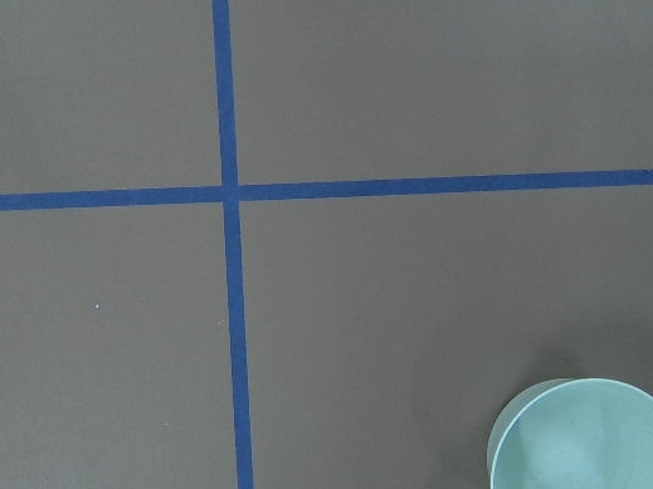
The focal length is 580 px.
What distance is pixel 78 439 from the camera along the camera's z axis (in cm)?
37.4

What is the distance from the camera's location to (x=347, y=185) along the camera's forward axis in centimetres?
37.4

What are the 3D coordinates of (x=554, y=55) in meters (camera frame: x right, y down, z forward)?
(0.146, -0.121, 0.374)

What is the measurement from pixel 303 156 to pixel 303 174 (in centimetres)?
1.1

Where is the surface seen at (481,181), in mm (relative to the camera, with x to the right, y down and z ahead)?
(100, -40, 375)

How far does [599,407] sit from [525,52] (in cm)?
23.6

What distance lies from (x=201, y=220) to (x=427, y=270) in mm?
147

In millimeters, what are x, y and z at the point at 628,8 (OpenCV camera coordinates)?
(194, -152, 375)

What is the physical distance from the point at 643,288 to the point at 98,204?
1.165ft

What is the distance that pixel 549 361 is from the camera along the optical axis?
1.242 feet

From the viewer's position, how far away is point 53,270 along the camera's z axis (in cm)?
37.1

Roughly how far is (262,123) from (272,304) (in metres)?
0.115

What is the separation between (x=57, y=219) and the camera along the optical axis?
1.216 ft

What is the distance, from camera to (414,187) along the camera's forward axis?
0.375 metres

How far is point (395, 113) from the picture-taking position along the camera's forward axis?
373 millimetres

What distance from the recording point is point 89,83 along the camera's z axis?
0.370 metres

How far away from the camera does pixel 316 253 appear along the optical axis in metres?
0.374

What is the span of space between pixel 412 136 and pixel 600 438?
0.766 feet
